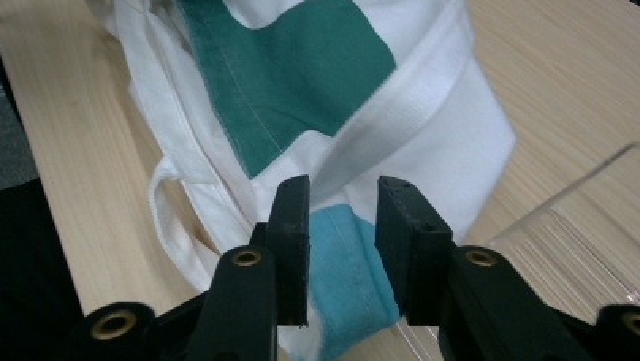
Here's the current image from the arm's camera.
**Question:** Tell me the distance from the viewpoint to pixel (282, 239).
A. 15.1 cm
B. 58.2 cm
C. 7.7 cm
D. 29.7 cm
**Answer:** C

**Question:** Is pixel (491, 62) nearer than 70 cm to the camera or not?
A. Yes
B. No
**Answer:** A

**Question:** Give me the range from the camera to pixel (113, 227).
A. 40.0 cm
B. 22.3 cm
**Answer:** B

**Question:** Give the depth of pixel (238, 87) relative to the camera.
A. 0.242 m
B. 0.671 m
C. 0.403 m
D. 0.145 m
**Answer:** A

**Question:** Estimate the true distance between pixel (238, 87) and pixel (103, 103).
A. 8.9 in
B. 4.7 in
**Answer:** B

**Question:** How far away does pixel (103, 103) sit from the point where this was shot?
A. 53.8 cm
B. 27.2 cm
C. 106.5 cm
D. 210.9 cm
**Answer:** B

